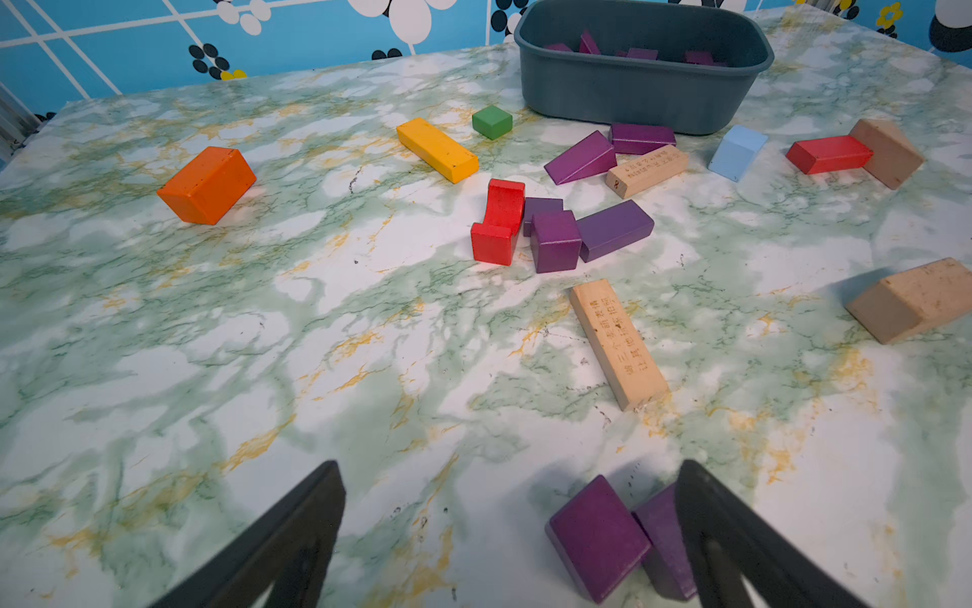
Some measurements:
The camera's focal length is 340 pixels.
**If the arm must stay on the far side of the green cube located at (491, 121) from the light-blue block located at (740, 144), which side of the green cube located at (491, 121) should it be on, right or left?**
left

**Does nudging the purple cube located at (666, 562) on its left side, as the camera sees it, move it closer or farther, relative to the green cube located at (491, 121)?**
farther

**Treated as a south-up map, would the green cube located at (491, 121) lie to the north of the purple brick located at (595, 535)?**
no

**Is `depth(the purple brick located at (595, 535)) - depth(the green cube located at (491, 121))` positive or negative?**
negative

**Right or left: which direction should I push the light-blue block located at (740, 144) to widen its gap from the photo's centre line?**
right

